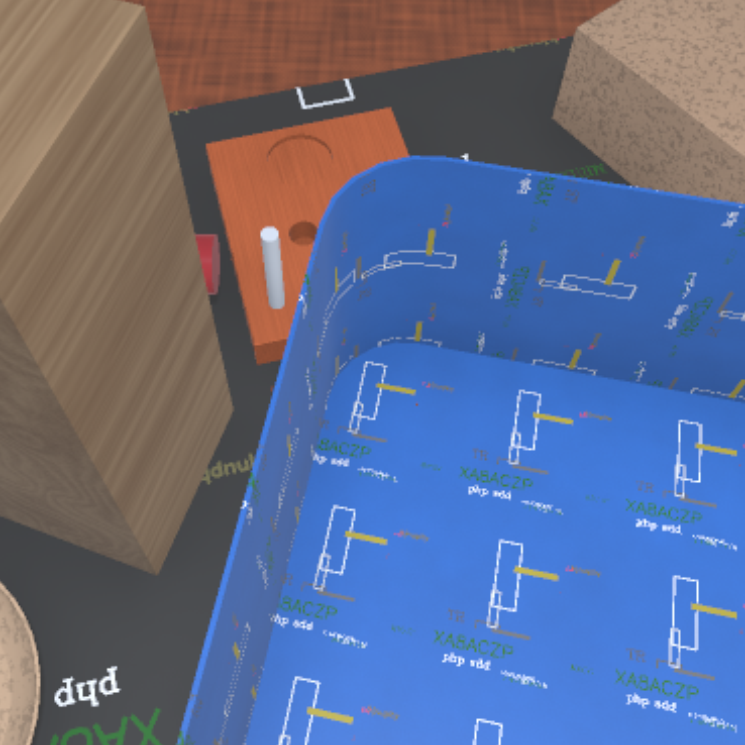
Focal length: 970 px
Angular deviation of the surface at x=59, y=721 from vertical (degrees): 90°
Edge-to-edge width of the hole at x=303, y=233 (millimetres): 15 mm
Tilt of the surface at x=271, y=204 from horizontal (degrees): 0°
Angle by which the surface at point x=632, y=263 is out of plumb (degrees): 0°
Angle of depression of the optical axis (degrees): 62°
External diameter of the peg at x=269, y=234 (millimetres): 8 mm
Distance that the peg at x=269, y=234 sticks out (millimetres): 57 mm
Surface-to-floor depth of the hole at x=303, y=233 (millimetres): 14 mm
